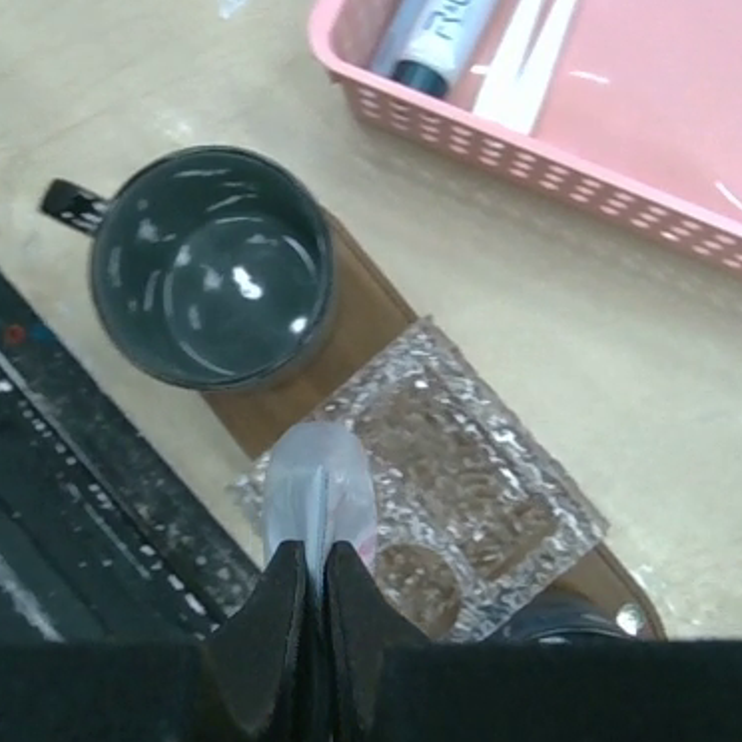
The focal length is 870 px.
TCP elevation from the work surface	27.2 centimeters
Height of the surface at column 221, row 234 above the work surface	3.5 centimeters
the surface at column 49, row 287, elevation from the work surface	0.0 centimeters
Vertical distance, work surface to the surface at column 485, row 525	10.5 centimeters
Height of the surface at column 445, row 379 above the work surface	10.6 centimeters
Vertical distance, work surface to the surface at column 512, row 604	10.5 centimeters
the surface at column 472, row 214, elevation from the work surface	0.0 centimeters
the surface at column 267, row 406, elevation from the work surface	2.4 centimeters
